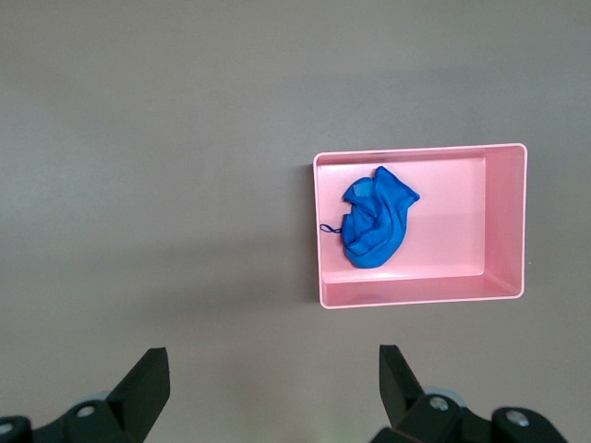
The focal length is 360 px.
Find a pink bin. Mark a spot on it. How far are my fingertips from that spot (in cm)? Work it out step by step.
Where the fingertips would meet: at (274, 353), depth ≈ 16.4 cm
Pink bin: at (460, 253), depth ≈ 64.9 cm
Forward = object depth - fingertip depth = 64.9 - 16.4 = 48.5 cm
Right of the fingertips ≈ 30.8 cm
Down from the fingertips ≈ -0.4 cm
Straight-line distance = √(forward² + right² + down²) = √(48.5² + 30.8² + (-0.4)²) = 57.5 cm
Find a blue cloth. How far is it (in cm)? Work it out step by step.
Location: (374, 228)
Edge pixels: (345, 253), (402, 182)
Size in the image = √((402 - 345)² + (253 - 182)²) = 91 px
Physical size ≈ 15.9 cm
Depth = focal length · physical size / size in the image = 360 · 15.9 / 91 = 62.9 cm
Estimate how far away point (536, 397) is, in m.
0.687
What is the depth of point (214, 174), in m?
0.633
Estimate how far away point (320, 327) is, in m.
0.669
